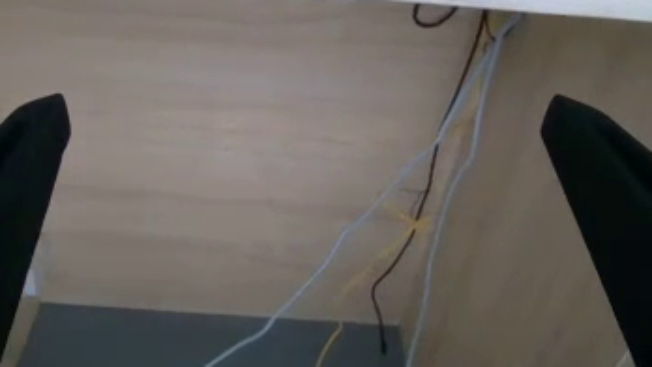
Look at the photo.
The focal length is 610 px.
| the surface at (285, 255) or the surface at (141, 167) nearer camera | The surface at (141, 167) |
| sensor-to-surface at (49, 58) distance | 83 centimeters |
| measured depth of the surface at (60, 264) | 113 centimeters |
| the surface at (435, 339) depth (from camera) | 107 centimeters |
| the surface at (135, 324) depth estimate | 119 centimeters |
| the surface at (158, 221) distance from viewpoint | 106 centimeters |
